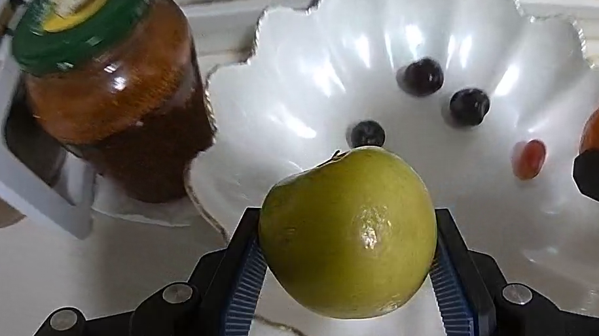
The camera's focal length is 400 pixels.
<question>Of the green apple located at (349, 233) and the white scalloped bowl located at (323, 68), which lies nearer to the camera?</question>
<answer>The green apple</answer>
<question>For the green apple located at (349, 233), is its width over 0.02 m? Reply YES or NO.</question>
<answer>YES</answer>
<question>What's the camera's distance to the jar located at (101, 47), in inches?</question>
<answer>5.9 in</answer>
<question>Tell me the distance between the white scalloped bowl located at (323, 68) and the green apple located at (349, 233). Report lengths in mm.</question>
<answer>203 mm</answer>
